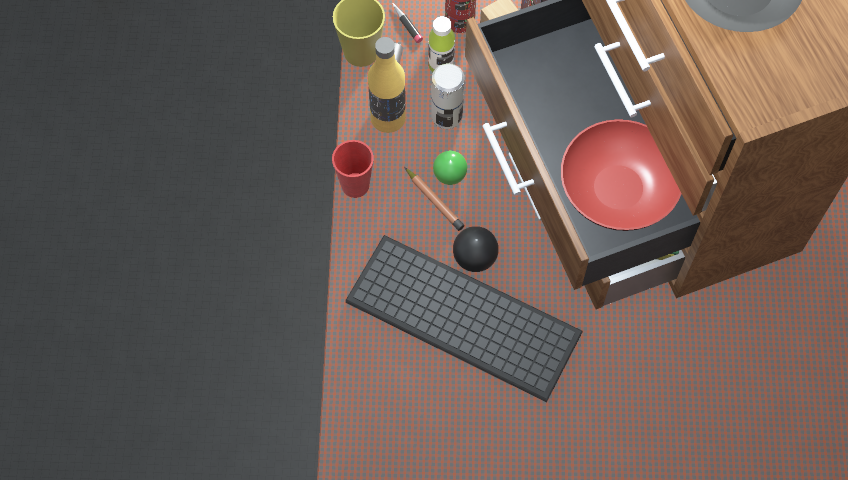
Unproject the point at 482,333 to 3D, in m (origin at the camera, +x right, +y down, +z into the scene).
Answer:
(0.092, 0.148, 2.252)

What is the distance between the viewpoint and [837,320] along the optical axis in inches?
89.75

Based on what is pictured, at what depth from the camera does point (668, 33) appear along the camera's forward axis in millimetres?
1897

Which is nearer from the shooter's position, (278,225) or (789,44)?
(789,44)

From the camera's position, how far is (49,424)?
309.6 cm

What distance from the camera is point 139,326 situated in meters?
3.188

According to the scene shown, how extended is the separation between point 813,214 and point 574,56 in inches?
17.89

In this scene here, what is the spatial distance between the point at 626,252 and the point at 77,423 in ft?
4.935

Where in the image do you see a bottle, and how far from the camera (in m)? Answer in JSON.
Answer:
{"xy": [386, 88], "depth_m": 2.285}

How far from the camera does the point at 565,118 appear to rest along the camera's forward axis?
2260 mm

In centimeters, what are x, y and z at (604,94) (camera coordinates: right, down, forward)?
(28.8, -23.2, 227.8)

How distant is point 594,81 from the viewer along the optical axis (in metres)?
2.287

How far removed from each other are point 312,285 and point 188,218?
13.24 inches

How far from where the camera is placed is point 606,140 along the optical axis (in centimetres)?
222.0

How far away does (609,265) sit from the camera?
2.109 metres

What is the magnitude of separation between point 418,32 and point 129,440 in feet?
3.856

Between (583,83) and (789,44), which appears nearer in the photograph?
(789,44)
